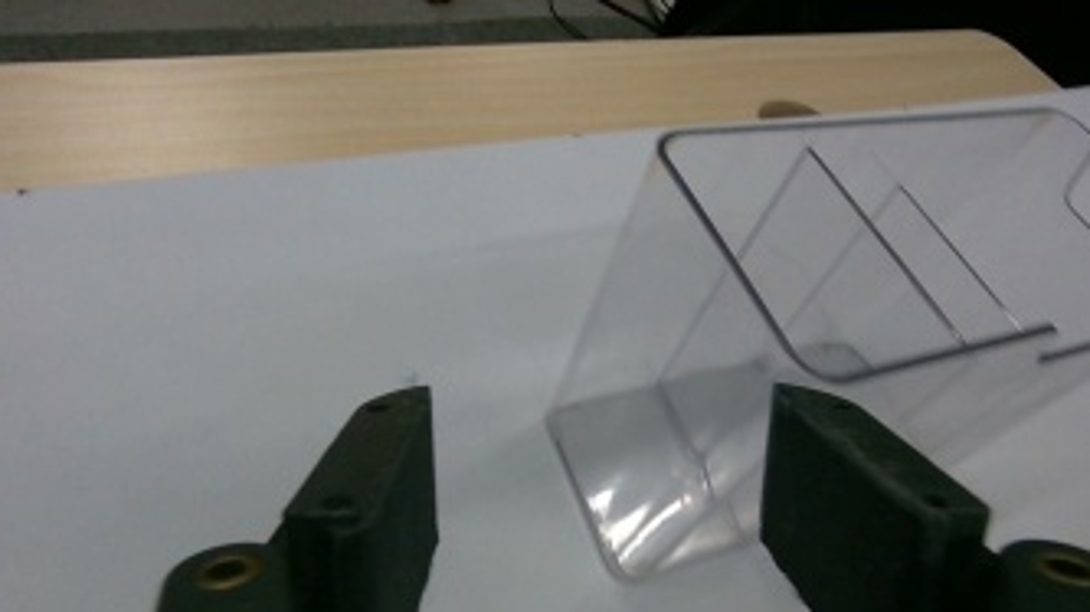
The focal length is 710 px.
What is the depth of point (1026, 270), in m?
0.193
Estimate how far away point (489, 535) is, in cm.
19.4
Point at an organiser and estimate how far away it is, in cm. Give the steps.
Location: (865, 260)
Edges: (557, 396), (1073, 196)
Size in the image = sqrt((1073 - 557)**2 + (396 - 196)**2) = 553 px
Physical size ~ 14.8 cm
Distance = focal length * physical size / size in the image = 710 * 14.8 / 553 = 19.0 cm
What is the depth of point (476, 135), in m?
0.323
